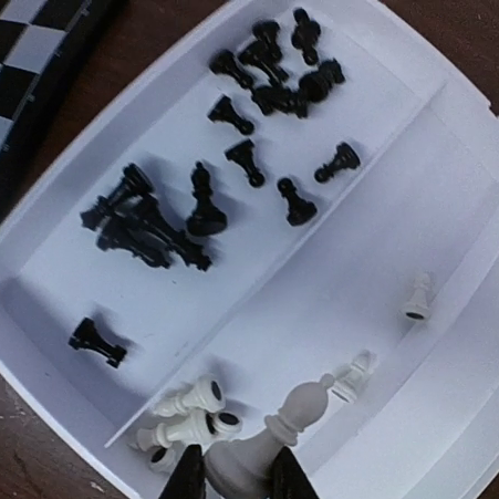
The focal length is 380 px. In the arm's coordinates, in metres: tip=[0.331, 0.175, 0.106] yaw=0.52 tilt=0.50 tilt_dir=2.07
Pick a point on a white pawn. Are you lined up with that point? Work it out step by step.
White pawn: pixel (206, 395)
Where the gripper would land: (238, 463)
Error right in the image ≈ -0.015 m
Error up in the image ≈ -0.002 m
Image right, in the arm's axes = (cos(yaw), sin(yaw)) = (cos(0.52), sin(0.52)) = (0.868, 0.497)
Image up, in the arm's axes = (-sin(yaw), cos(yaw)) = (-0.497, 0.868)
Move = error right × image right + error up × image up = -0.015 × (0.868, 0.497) + (-0.002) × (-0.497, 0.868) = (-0.012, -0.009) m
Goal = tip + move = (0.331, 0.175) + (-0.012, -0.009) = (0.319, 0.166) m
Length of the move = √((-0.012)² + (-0.009)²) = 0.015 m
Lined up (within 0.02 m)? 0.015 < 0.02, so yes
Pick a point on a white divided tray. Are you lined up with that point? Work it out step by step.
White divided tray: pixel (449, 198)
Where the gripper would land: (238, 463)
Error right in the image ≈ 0.126 m
Error up in the image ≈ 0.097 m
Image right, in the arm's axes = (cos(yaw), sin(yaw)) = (cos(0.52), sin(0.52)) = (0.868, 0.497)
Image up, in the arm's axes = (-sin(yaw), cos(yaw)) = (-0.497, 0.868)
Move = error right × image right + error up × image up = 0.126 × (0.868, 0.497) + 0.097 × (-0.497, 0.868) = (0.061, 0.147) m
Goal = tip + move = (0.331, 0.175) + (0.061, 0.147) = (0.392, 0.322) m
Length of the move = √(0.061² + 0.147²) = 0.159 m
Lined up (within 0.02 m)? 0.159 ≥ 0.02, so no
